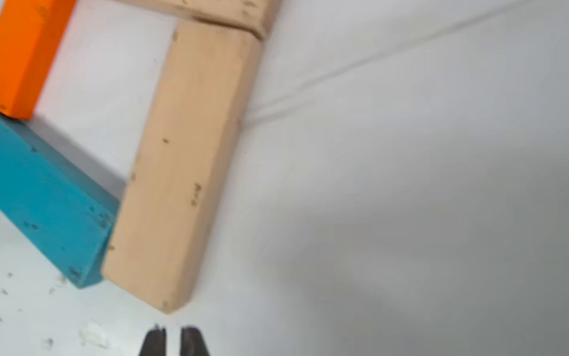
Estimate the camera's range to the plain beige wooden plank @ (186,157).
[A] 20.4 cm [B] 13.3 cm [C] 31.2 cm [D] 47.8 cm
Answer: B
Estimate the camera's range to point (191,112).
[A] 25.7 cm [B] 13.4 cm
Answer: B
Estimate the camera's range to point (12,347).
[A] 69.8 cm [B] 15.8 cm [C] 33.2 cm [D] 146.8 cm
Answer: B
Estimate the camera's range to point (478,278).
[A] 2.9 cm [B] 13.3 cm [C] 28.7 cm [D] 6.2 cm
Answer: B
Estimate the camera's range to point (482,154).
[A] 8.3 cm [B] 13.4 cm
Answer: B
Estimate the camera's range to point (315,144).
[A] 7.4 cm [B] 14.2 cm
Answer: B
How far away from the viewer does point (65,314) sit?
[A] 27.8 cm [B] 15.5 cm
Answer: B
